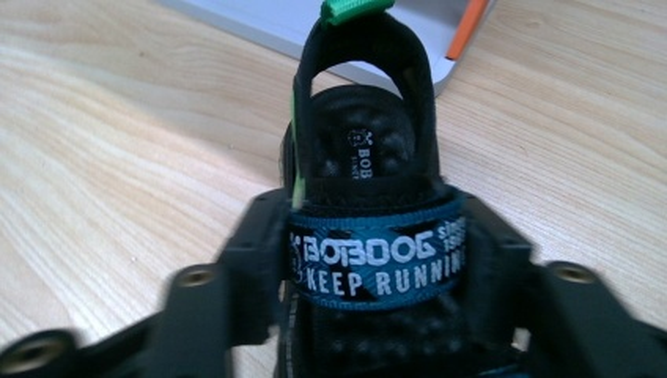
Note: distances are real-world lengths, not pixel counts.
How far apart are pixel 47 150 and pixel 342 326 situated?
0.208 metres

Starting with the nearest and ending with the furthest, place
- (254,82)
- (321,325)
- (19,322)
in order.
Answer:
(321,325) → (19,322) → (254,82)

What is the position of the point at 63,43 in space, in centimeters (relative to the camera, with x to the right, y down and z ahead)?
(-18.6, -10.0, 23.4)

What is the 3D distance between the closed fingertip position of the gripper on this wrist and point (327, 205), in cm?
3.1

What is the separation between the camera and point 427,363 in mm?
72

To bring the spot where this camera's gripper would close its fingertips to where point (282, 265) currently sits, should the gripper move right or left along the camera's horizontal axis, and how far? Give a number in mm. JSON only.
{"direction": "left", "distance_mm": 20}

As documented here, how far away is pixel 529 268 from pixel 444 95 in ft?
0.505

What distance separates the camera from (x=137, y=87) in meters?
0.213

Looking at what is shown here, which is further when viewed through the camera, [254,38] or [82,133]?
[254,38]

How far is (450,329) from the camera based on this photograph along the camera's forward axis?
7.5cm

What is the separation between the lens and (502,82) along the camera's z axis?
0.679ft

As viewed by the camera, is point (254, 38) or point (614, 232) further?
point (254, 38)

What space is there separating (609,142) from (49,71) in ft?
1.122

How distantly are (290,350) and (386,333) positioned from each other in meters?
0.022

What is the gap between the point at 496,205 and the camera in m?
0.169

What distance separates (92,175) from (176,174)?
4.7 centimetres

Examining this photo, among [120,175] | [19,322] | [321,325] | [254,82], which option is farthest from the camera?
[254,82]

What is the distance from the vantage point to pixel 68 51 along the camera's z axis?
0.756ft

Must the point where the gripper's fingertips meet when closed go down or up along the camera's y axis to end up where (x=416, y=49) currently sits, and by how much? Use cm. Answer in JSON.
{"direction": "up", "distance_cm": 4.6}

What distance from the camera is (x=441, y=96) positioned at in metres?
0.203

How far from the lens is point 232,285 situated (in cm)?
6.7

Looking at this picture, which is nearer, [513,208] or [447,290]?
[447,290]

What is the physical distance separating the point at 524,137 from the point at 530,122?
1.3 cm

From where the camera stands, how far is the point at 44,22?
0.245 meters

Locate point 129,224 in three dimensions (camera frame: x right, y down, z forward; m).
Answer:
(-0.102, 0.018, 0.170)

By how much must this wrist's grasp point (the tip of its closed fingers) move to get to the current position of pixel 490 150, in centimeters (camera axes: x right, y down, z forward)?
(7.6, -2.7, 7.3)

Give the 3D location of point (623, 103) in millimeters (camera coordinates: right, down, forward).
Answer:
(169, -50, 197)
